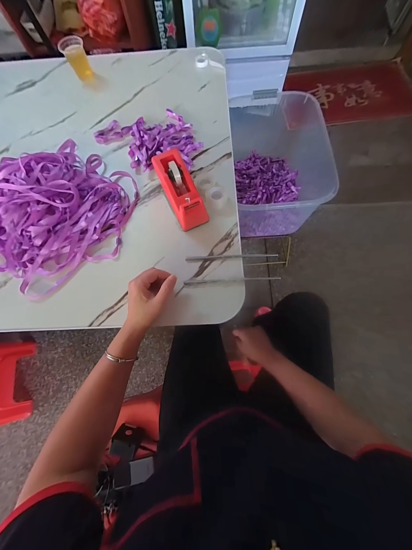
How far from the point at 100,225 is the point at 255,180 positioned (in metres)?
0.666

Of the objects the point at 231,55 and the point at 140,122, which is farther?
the point at 231,55

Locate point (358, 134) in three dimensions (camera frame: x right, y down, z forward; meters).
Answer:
(1.066, -0.979, 1.414)

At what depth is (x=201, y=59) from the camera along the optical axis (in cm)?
57.7

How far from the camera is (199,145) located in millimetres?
488

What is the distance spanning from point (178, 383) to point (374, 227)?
1.251 metres

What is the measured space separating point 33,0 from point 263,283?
193.6 centimetres

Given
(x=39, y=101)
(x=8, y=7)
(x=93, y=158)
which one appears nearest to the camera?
(x=93, y=158)

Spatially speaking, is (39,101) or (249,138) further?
(249,138)

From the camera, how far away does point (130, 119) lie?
53.1 cm

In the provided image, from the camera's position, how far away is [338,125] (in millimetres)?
1535

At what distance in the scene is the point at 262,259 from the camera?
3.858 feet

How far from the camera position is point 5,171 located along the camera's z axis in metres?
0.436

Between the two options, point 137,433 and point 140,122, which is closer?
point 140,122

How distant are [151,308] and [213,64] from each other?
70.3cm

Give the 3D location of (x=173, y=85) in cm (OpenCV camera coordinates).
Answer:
(-9.1, -53.2, 56.8)

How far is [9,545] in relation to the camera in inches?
7.09

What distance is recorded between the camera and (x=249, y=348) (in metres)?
0.486

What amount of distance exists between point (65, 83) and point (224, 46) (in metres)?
1.189

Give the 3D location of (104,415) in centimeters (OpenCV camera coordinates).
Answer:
(-14.9, 20.4, 29.5)

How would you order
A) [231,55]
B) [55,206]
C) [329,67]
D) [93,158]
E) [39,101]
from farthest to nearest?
[329,67], [231,55], [39,101], [93,158], [55,206]

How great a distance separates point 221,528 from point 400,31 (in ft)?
10.106

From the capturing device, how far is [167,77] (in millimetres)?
577
